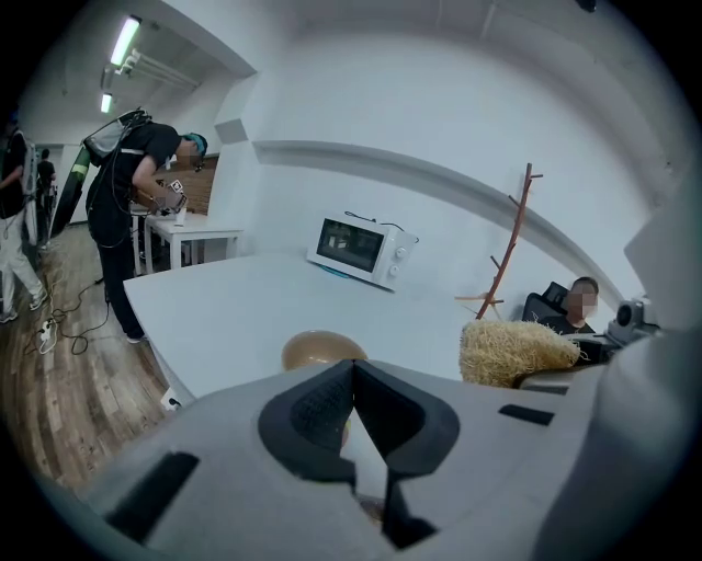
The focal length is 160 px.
Seen from the camera, the surface at <293, 178> lies at a depth of 1165 mm.
Seen from the camera, the surface at <361, 327> lies at a depth of 388 mm.
Seen from the camera, the surface at <265, 213> lies at a depth of 1288 mm.
Seen from the camera, the surface at <293, 312> lies at a depth of 359 mm.
Seen from the camera, the surface at <267, 334> lies at a depth of 268 mm.
Seen from the camera, the surface at <471, 288> lies at a depth of 1018 mm.
